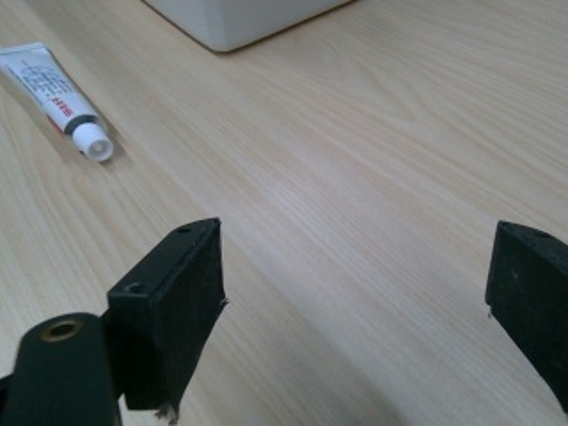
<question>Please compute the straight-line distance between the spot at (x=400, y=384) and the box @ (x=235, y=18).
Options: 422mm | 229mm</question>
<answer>229mm</answer>
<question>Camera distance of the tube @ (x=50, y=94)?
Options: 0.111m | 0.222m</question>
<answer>0.222m</answer>
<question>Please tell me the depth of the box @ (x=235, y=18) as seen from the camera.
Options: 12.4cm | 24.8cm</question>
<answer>24.8cm</answer>
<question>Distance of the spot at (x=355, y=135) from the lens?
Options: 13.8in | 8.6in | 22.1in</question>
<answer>8.6in</answer>
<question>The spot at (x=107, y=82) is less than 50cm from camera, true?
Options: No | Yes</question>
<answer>Yes</answer>
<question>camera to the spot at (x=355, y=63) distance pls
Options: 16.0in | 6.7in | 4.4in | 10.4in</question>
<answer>10.4in</answer>
